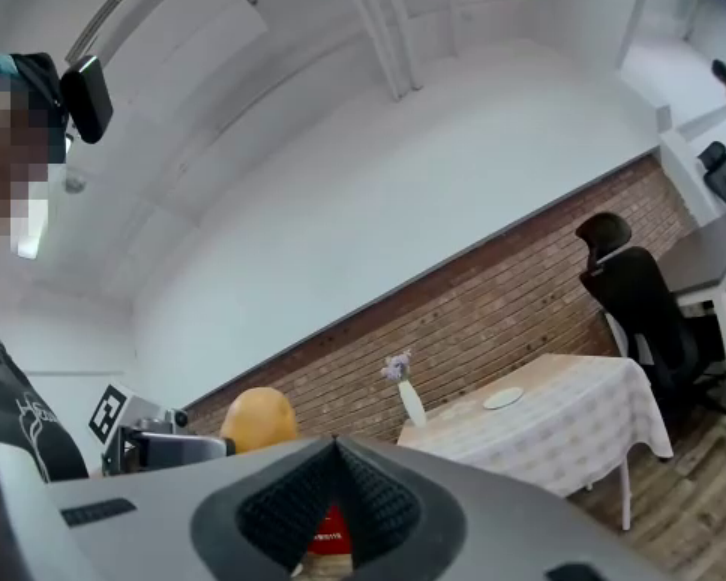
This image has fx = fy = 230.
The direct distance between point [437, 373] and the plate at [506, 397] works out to 52 centimeters.
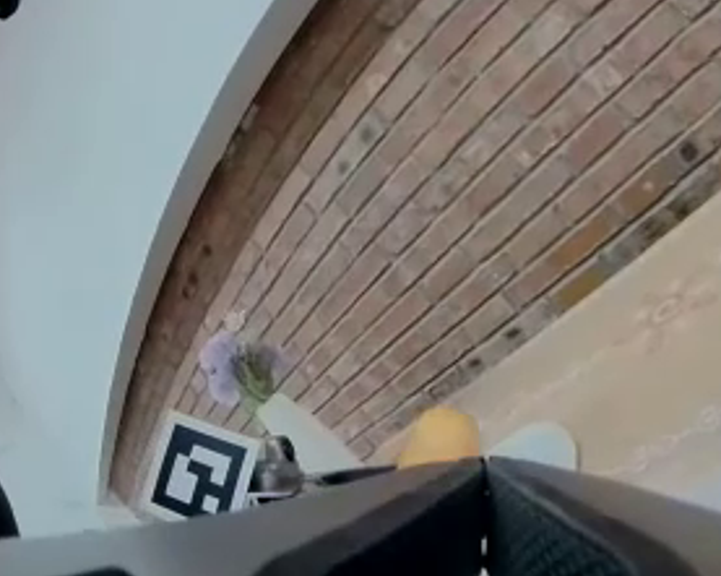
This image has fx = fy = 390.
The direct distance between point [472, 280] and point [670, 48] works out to 53 centimeters.
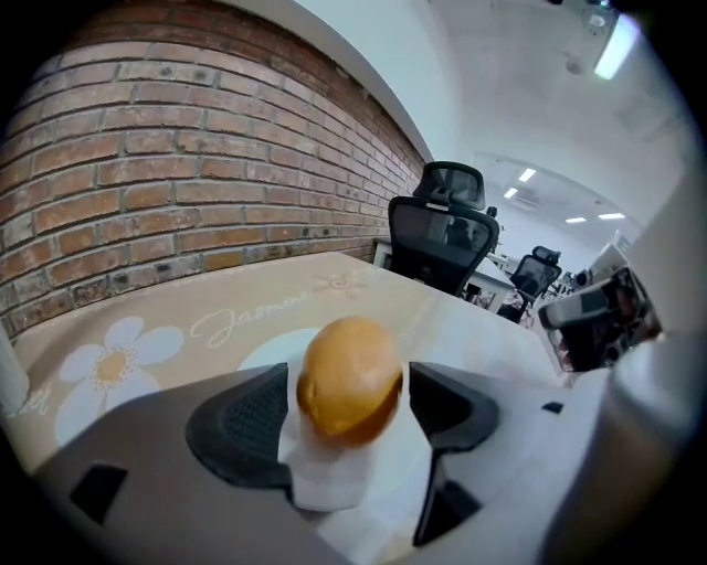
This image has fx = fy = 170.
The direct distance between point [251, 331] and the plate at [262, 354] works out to 4 centimeters.
